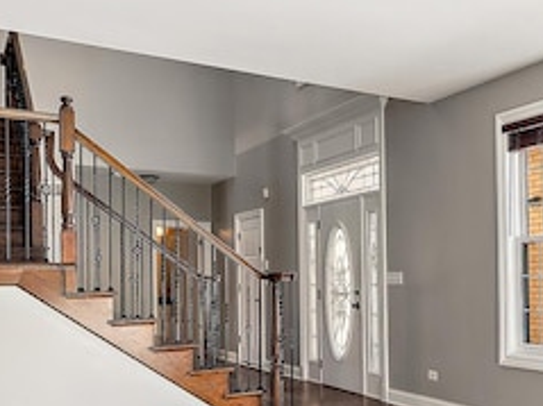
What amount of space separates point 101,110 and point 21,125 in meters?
3.02

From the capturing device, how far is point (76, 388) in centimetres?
491

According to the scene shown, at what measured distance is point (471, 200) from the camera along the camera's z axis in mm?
5512

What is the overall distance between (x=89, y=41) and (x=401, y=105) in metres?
2.79

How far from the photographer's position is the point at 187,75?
9804 millimetres

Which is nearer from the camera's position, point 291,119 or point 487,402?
point 487,402

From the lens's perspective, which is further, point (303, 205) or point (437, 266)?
point (303, 205)

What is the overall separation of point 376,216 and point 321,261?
49.1 inches

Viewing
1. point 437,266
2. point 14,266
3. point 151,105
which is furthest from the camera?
point 151,105

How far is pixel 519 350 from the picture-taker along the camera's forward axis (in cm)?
496

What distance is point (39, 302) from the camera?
4.87 m

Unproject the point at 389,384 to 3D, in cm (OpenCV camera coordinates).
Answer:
(110, 170, 650)

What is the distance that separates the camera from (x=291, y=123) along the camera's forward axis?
8430 millimetres

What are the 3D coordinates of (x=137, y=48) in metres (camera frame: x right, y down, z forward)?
(-0.79, -0.96, 4.97)

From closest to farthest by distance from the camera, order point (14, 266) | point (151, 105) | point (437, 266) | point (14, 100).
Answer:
point (14, 266), point (437, 266), point (14, 100), point (151, 105)

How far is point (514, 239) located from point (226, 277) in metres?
4.86

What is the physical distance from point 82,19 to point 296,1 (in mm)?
1254

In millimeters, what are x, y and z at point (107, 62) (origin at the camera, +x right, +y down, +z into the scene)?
(-1833, -1627, 9375)

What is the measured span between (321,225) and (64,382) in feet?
12.3

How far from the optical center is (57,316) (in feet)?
16.1

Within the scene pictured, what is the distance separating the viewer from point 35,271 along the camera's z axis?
480cm

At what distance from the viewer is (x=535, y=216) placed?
4940mm
